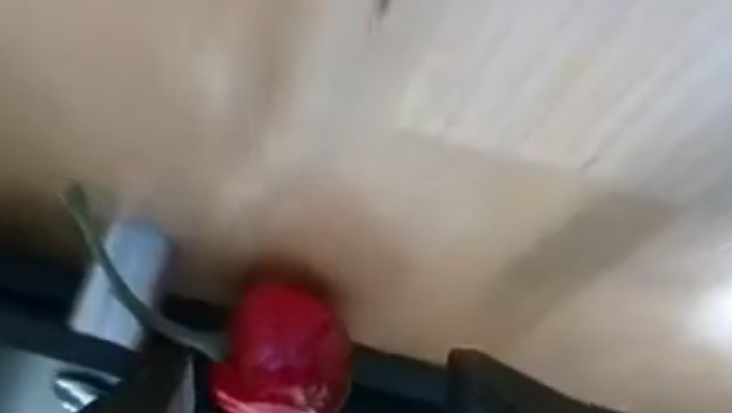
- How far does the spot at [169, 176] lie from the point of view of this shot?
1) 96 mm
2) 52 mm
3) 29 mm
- 1)
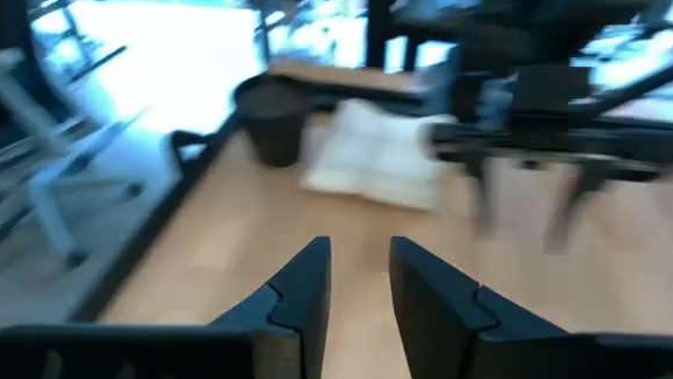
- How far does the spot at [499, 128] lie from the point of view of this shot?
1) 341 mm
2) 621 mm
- 1)
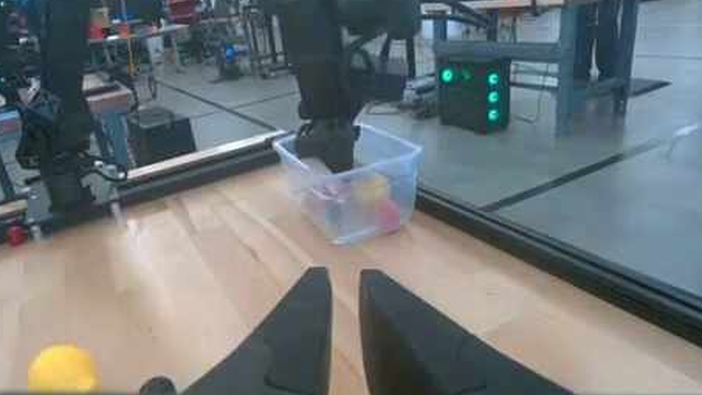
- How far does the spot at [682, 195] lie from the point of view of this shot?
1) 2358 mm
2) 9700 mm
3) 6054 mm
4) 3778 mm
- 1)
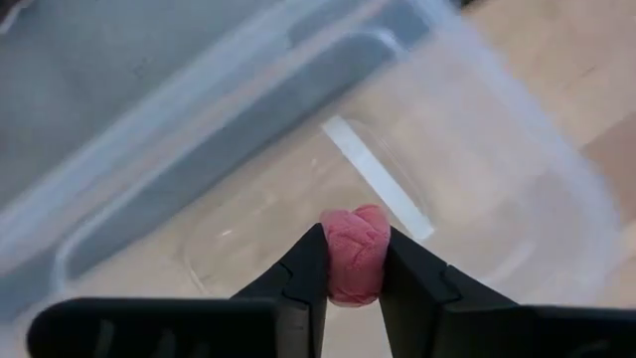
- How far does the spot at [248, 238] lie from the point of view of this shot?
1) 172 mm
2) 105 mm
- 1)
